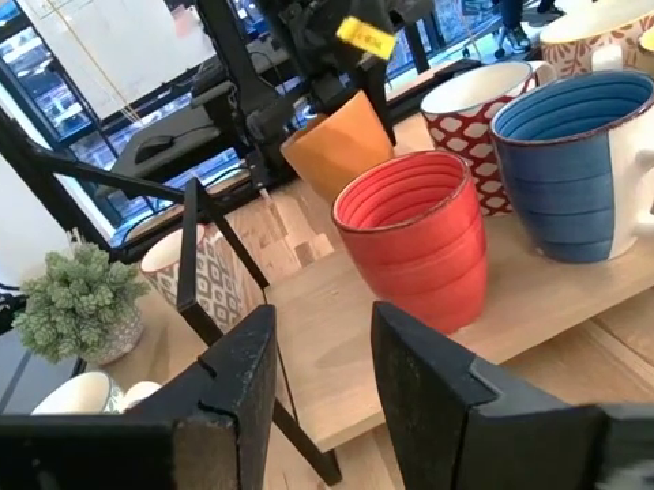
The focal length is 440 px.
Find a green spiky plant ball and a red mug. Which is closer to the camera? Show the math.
Green spiky plant ball: at (87, 290), depth ≈ 49.8 cm
Red mug: at (397, 251), depth ≈ 25.3 cm
Depths: 25.3 < 49.8
Closer: red mug
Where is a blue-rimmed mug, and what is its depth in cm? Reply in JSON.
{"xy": [583, 149], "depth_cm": 23.6}
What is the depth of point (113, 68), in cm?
312.0
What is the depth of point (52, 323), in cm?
48.1
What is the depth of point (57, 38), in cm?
300.4
